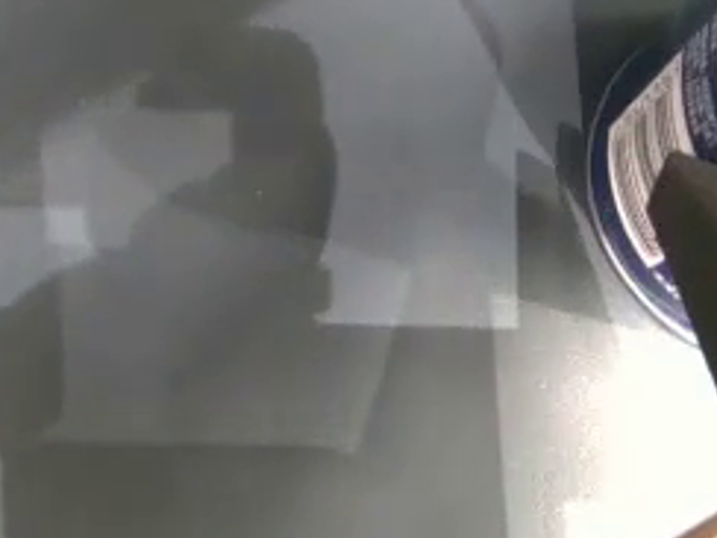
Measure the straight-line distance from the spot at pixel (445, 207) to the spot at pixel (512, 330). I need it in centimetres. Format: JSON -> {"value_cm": 2.3}
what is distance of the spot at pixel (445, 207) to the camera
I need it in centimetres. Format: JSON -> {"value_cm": 16.7}
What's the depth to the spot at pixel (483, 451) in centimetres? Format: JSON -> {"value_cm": 15.9}
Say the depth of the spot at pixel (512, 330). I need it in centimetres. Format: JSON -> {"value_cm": 16.4}
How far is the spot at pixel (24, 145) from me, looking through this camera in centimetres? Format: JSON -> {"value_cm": 16.6}
